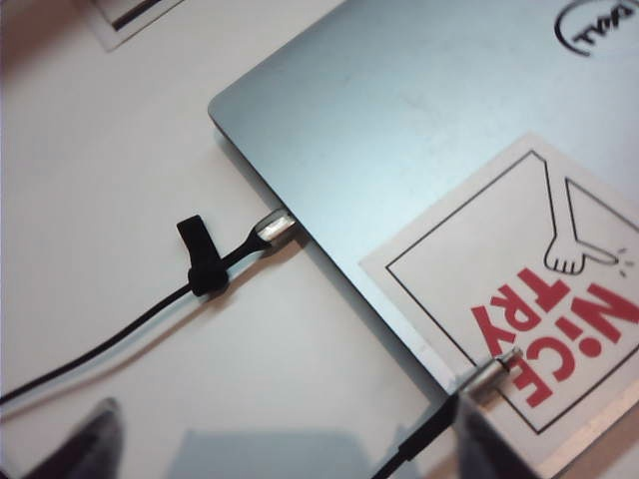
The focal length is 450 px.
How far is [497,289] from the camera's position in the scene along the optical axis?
6.48 inches

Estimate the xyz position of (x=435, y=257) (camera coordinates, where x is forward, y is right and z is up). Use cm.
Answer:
(17.6, 4.2, -0.7)

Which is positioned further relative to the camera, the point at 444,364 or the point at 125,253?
the point at 125,253

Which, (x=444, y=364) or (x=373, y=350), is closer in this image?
(x=444, y=364)

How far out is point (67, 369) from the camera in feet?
0.699

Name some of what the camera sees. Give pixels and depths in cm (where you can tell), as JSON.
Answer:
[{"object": "plug", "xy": [272, 229], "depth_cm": 20.9}, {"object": "strap", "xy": [199, 258], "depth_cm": 22.1}, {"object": "charging cable", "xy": [420, 439]}]

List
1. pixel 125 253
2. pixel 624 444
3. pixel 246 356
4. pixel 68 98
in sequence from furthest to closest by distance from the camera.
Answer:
pixel 68 98
pixel 125 253
pixel 246 356
pixel 624 444

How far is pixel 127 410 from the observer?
20.4cm

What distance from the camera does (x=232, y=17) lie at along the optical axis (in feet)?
1.008

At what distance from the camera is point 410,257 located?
0.585 feet

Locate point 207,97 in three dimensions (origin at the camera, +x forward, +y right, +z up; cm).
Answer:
(28.0, -7.4, 8.8)

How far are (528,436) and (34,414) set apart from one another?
216 millimetres

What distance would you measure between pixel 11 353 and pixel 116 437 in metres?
0.185

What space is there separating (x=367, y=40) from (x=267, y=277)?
133 millimetres

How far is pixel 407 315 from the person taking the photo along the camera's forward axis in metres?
0.169

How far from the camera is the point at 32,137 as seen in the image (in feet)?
1.003

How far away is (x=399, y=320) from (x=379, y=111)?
10.2 centimetres

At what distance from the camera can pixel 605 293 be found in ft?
0.509
